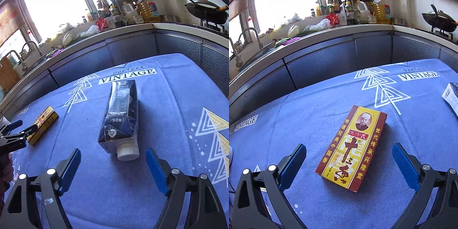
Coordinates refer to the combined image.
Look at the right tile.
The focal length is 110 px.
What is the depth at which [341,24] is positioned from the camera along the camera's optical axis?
0.737 metres

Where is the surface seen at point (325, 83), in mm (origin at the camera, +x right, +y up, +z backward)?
(-52, 86, -295)

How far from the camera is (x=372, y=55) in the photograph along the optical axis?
0.629 m

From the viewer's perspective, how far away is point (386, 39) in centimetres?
60.2

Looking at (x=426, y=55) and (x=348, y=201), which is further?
(x=426, y=55)

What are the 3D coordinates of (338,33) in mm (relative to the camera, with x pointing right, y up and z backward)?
(-32, 396, -426)

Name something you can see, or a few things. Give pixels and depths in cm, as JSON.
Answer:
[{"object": "blue tablecloth", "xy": [313, 114], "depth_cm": 22.3}]

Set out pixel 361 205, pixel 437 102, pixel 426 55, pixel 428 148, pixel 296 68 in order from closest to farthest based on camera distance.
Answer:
pixel 361 205 → pixel 428 148 → pixel 437 102 → pixel 296 68 → pixel 426 55

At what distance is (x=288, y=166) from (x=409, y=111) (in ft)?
0.679

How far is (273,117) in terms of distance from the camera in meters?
0.248

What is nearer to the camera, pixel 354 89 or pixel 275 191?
pixel 275 191

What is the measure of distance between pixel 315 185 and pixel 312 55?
49.5cm

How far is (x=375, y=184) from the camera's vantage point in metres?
0.117

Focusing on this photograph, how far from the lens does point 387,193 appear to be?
10.5cm

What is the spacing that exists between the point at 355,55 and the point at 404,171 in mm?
626

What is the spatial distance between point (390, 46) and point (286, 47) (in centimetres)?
72.5

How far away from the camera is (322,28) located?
674 mm

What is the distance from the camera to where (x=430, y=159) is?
0.116 m
